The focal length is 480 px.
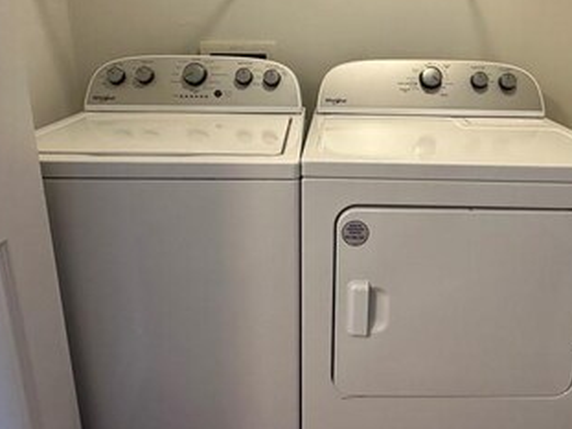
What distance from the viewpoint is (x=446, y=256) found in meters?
1.10

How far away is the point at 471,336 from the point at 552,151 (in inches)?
19.8

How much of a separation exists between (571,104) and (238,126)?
4.38 ft

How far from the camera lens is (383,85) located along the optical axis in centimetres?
156

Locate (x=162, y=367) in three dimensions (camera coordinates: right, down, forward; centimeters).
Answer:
(-30, 38, 131)

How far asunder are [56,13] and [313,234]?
127 cm

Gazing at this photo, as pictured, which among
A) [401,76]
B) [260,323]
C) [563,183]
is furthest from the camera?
[401,76]

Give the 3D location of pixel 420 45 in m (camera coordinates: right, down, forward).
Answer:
(0.52, -0.66, 1.73)

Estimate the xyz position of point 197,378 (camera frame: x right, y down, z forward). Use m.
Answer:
(-0.22, 0.41, 1.31)

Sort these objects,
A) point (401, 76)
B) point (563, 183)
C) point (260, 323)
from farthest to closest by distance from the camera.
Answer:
point (401, 76) → point (260, 323) → point (563, 183)

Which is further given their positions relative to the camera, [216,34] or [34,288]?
[216,34]

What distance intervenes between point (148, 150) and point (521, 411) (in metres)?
1.18

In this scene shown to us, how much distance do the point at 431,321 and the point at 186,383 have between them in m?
0.65

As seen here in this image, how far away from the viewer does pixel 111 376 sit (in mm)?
1333

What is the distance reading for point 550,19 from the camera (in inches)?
64.5

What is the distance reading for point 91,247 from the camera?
117 centimetres

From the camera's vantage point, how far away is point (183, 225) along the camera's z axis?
44.5 inches

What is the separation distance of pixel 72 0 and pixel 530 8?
1.69 m

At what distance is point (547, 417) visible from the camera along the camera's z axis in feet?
4.20

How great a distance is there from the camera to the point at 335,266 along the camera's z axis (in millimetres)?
1141

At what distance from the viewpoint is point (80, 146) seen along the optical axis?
121cm

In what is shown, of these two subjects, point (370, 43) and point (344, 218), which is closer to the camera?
point (344, 218)
